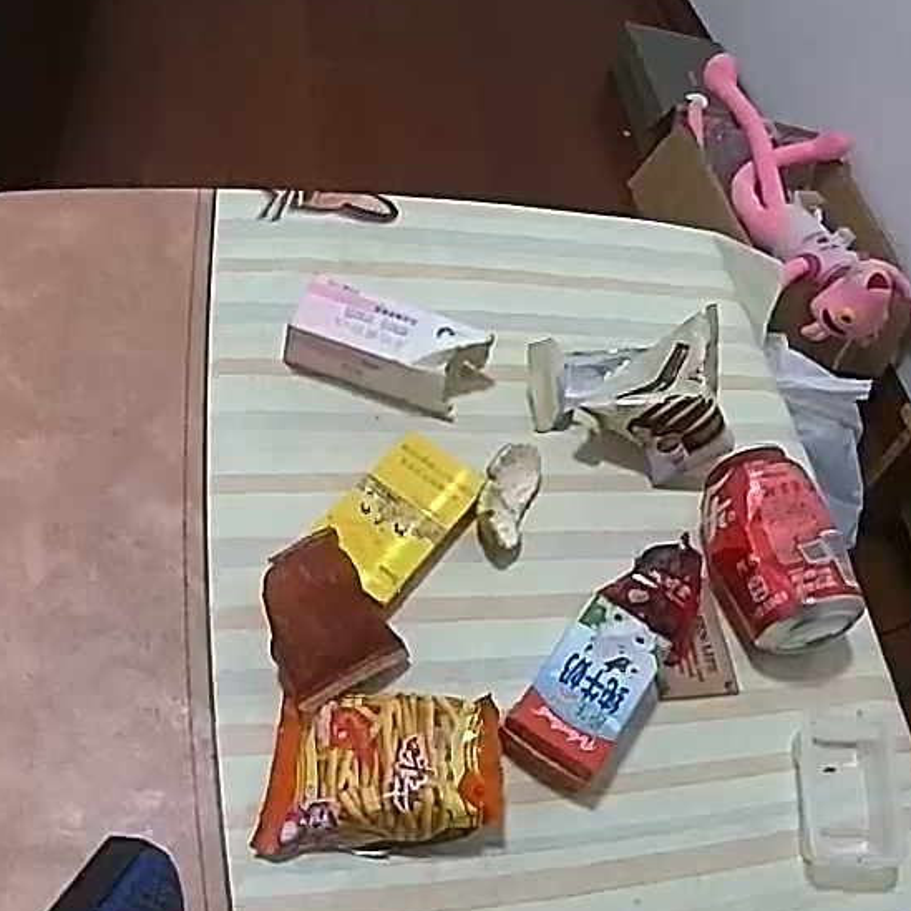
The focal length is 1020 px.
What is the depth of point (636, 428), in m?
0.588
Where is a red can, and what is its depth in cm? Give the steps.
Position in the image: (775, 546)
Opposite edges: (736, 452), (807, 649)
Apparent span = √((807 − 736)² + (649 − 452)²) = 209 px
True span ≈ 11.8 cm
Distance = focal length × true span ÷ apparent span = 1020 × 11.8 ÷ 209 = 57.6 cm
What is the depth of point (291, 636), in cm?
45.4
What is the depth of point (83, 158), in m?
1.184
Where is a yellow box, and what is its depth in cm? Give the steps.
Position in the image: (402, 513)
Opposite edges: (366, 476), (443, 553)
Apparent span = √((443 − 366)² + (553 − 476)²) = 109 px
True span ≈ 6.0 cm
Distance = focal length × true span ÷ apparent span = 1020 × 6.0 ÷ 109 = 56.1 cm
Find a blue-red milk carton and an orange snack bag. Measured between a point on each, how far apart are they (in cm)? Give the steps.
Blue-red milk carton: pixel (588, 692), depth ≈ 48.5 cm
Orange snack bag: pixel (380, 770), depth ≈ 44.3 cm
Difference across the image ≈ 9.8 cm
Depth difference = 48.5 − 44.3 = 4.2 cm
Distance = √(difference across the image² + depth difference²) = √(9.8² + 4.2²) = 10.7 cm
